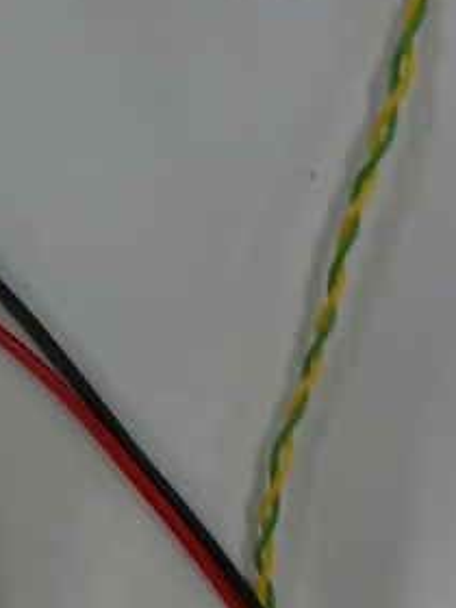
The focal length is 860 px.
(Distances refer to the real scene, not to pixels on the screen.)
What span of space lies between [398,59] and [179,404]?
0.047 meters

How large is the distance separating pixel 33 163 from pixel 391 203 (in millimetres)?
42

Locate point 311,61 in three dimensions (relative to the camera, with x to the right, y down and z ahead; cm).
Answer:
(0.9, -2.7, 10.1)

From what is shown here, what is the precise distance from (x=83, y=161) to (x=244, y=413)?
36mm

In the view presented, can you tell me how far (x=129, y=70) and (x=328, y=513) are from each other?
0.195ft

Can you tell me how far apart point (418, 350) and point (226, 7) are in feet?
0.149

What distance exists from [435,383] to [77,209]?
0.160 ft

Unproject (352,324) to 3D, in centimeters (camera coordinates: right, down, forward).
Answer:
(1.5, 0.3, 10.6)

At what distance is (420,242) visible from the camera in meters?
0.105

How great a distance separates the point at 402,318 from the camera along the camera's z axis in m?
0.107

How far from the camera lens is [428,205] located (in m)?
0.105

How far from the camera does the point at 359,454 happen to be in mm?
109

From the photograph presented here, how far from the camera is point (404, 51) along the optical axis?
0.101 m

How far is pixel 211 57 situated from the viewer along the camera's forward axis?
0.101 m

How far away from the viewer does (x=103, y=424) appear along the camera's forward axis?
0.106m

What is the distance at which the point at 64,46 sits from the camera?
0.100 metres

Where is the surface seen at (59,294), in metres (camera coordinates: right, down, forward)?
(-0.020, -0.001, 0.104)

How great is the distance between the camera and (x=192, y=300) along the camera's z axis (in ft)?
0.345
